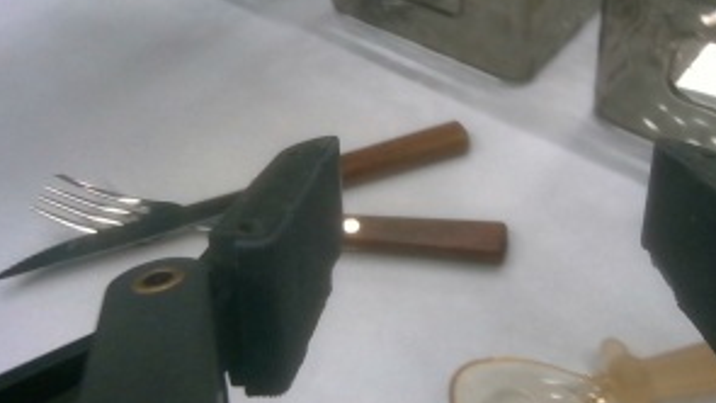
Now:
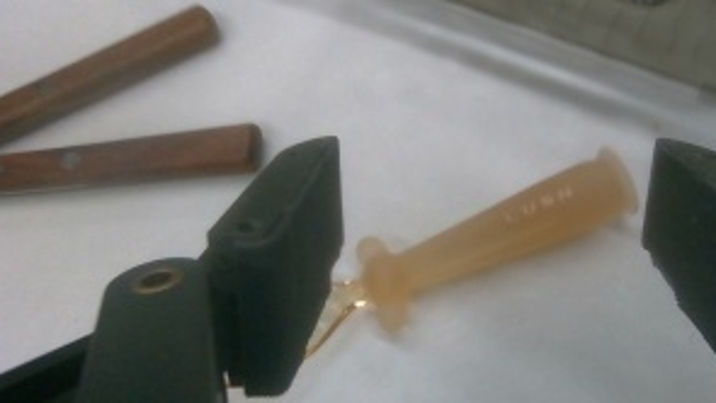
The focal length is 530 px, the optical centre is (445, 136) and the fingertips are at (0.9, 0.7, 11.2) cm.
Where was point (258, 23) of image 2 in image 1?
[499, 142]
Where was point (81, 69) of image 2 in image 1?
[364, 155]
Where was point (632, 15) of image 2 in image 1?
out of view
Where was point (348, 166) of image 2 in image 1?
[583, 274]
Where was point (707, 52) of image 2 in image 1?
out of view
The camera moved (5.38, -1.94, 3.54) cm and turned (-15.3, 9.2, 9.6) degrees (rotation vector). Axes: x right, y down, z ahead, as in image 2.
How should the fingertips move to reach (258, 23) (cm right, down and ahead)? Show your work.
In image 1: (499, 142)
Lens distortion: small
Without the rotation = (499, 142) rotated by (15.3, -9.2, -9.6) degrees = (402, -4)
Disparity in x = 402 - 258 = 144 px
Pixels from centre = 402 - 445 = -43 px
Depth = (focal length * move right - pixels from centre * move ahead) / disparity = (530 * 5.38 - (-43) * 3.54) / 144 = (2851.4 - (-152.22)) / 144 = 3003.62 / 144 = 20.9 cm
Right of the camera = (x - centre x) * depth / focal length = (258 - 445) * 20.9 / 530 = -7.4 cm
Down from the camera = (y - centre y) * depth / focal length = (23 - 136) * 20.9 / 530 = -4.5 cm
From the fingertips = (right, down, depth) - fingertips = (-7.4, -4.5, 20.9) - (0.9, 0.7, 11.2) = (-8.3, -5.2, 9.7) cm
Between the fingers? no
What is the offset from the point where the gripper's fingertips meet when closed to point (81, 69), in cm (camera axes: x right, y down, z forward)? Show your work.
In image 1: (364, 155)
Lens distortion: small
Without the rotation = (364, 155) rotated by (15.3, -9.2, -9.6) degrees = (263, 31)
Disparity in x = 263 - 81 = 182 px
Pixels from centre = 263 - 445 = -182 px
Depth = (focal length * move right - pixels from centre * move ahead) / disparity = (530 * 5.38 - (-182) * 3.54) / 182 = (2851.4 - (-644.28)) / 182 = 3495.68 / 182 = 19.2 cm
Right of the camera ~ -13.4 cm
Down from the camera ~ -2.5 cm
From the fingertips = (right, down, depth) - fingertips = (-13.4, -2.5, 19.2) - (0.9, 0.7, 11.2) = (-14.3, -3.2, 8.0) cm
Between the fingers? no
